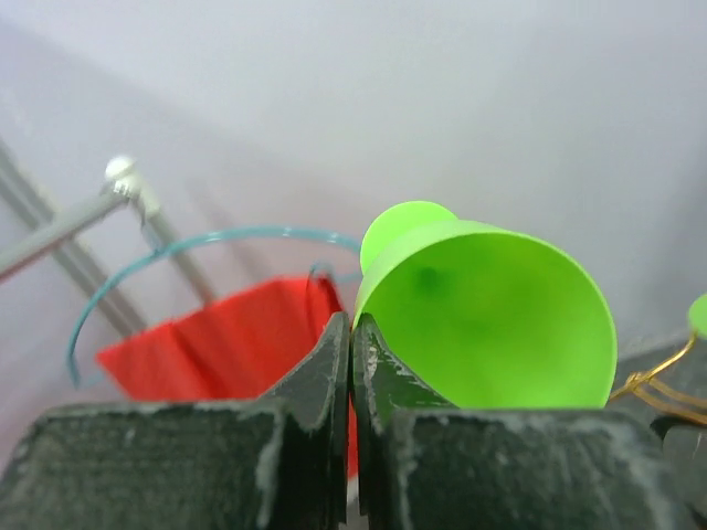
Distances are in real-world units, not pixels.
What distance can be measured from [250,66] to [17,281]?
1.260 feet

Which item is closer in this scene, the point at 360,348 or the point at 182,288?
the point at 360,348

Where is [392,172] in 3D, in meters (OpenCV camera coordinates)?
(0.040, -0.113, 0.535)

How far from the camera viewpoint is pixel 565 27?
45.4 cm

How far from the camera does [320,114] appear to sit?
1.655ft

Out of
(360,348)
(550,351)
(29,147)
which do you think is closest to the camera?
(360,348)

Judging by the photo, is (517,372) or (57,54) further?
(57,54)

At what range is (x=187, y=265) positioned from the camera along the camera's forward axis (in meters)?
0.49

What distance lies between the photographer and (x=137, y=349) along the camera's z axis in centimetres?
49.3

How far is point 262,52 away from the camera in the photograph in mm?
472

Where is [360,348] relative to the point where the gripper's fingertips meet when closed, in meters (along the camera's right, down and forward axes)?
(0.002, 0.002, -0.042)

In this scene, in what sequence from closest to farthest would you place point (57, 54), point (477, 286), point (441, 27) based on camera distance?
1. point (477, 286)
2. point (441, 27)
3. point (57, 54)

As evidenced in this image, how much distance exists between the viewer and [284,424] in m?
0.03

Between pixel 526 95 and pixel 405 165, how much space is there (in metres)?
0.16

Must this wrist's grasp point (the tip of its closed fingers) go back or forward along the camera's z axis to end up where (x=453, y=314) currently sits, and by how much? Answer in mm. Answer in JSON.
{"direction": "forward", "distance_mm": 41}

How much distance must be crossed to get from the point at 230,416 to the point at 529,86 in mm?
536

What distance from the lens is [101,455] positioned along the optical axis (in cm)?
3.1

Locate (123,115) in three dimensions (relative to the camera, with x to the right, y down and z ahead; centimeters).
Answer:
(-28.8, -18.1, 51.9)

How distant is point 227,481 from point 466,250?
0.507 feet

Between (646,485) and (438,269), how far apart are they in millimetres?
163

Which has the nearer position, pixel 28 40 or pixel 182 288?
pixel 28 40

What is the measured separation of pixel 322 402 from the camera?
75 mm

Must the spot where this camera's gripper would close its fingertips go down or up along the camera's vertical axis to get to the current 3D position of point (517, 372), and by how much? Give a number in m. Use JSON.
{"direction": "down", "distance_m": 0.022}

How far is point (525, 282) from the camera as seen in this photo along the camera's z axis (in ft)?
0.51

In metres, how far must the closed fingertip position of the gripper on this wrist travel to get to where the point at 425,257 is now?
0.06

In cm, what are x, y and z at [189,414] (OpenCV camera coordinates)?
(-1.3, 1.2, 3.3)

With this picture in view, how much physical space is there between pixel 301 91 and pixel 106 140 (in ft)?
0.85
